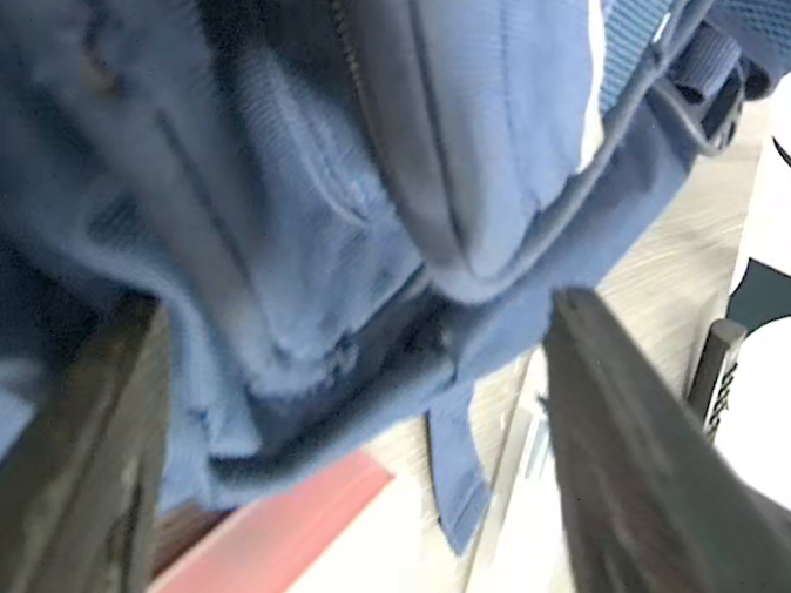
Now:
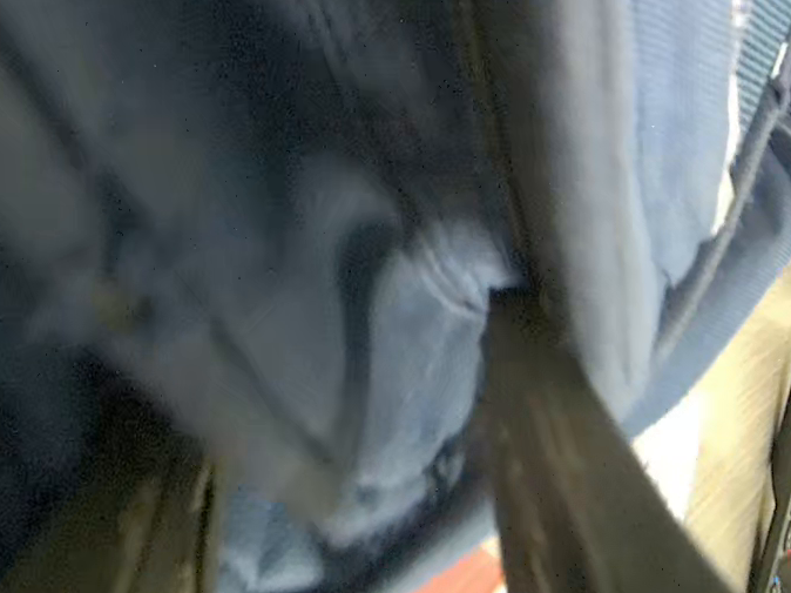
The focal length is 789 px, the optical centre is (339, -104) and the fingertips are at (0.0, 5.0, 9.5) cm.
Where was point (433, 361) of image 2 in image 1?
[331, 261]
